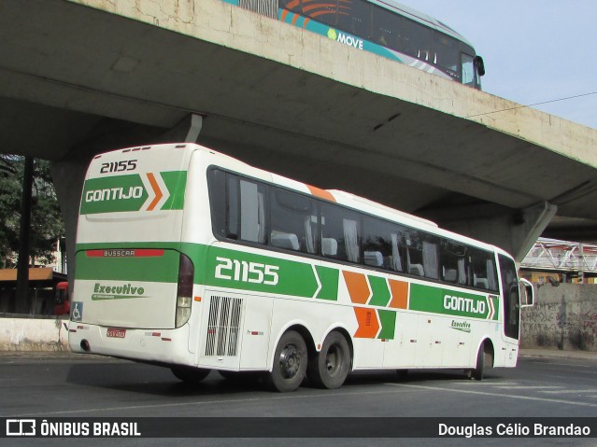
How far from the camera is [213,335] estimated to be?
877cm

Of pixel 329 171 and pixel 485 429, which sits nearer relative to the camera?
pixel 485 429

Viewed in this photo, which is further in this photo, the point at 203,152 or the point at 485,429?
the point at 203,152

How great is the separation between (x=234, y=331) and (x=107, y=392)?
1.92 metres

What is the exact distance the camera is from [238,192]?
9374mm

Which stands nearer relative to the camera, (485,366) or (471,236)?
(485,366)

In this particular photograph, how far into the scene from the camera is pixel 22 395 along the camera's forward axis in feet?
28.4

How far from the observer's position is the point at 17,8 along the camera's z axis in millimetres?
13770

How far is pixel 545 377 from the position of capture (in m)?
17.0

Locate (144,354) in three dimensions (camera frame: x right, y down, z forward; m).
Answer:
(-1.91, 1.62, 8.58)

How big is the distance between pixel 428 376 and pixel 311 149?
28.3 feet

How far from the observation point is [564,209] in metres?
31.6

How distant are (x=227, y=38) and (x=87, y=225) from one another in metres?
7.54

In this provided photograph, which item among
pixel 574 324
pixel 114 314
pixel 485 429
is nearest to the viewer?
pixel 485 429

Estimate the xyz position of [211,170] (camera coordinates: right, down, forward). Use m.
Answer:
(-1.13, -0.69, 9.03)

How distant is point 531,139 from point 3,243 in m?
21.8

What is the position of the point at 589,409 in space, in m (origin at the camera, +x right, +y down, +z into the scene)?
(4.20, 2.69, 10.03)

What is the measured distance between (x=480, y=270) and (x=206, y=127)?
8649mm

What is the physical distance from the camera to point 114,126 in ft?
70.4

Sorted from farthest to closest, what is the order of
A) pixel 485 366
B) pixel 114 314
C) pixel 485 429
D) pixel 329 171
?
1. pixel 329 171
2. pixel 485 366
3. pixel 114 314
4. pixel 485 429

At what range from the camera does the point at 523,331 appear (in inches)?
1334

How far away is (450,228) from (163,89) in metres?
19.6

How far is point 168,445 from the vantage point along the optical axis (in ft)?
19.1
